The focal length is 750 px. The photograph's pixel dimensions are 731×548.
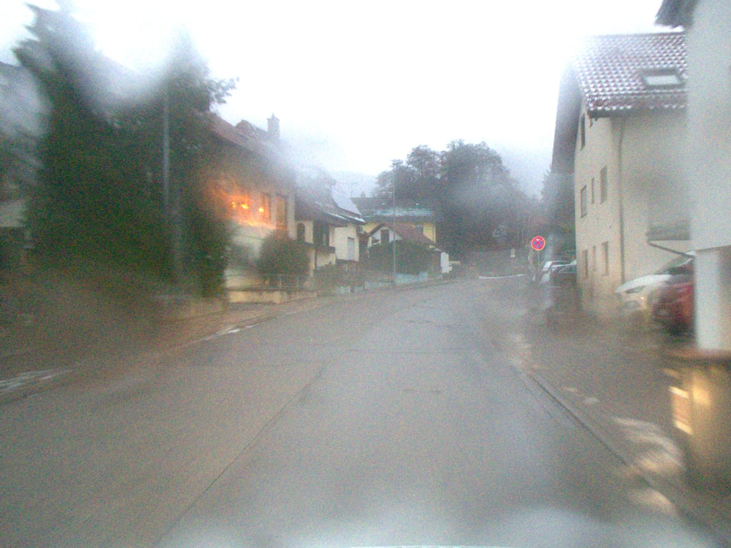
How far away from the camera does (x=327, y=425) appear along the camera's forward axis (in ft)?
25.1

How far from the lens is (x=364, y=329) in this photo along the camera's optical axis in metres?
19.4

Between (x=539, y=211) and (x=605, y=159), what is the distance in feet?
24.6

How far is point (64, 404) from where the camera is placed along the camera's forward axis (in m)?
8.98

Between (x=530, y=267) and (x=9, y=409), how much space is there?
90.8ft

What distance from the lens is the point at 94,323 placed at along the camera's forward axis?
18.9m

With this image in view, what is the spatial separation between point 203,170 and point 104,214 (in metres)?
3.99

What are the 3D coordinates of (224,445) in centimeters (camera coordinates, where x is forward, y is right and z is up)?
(680, -126, -147)

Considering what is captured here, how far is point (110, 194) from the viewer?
2020cm

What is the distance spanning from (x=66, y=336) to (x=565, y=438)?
1030cm

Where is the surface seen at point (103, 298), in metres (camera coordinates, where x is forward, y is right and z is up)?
(19.27, -6.60, -0.59)

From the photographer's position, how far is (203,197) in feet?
74.7

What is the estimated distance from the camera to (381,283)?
47.6 m

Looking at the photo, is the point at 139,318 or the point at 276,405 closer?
the point at 276,405

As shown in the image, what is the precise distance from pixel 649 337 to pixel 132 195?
13368 mm

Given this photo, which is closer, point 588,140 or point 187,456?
point 187,456

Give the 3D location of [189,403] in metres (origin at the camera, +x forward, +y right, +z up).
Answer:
(8.82, -2.04, -1.44)

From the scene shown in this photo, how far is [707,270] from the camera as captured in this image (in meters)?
13.8

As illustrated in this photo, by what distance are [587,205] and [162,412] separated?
82.7ft

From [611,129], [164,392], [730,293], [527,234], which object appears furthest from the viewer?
[527,234]

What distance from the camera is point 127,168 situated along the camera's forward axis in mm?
20662

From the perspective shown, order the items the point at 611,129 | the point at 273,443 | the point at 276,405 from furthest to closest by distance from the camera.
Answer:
the point at 611,129
the point at 276,405
the point at 273,443

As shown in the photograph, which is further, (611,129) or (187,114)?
(611,129)
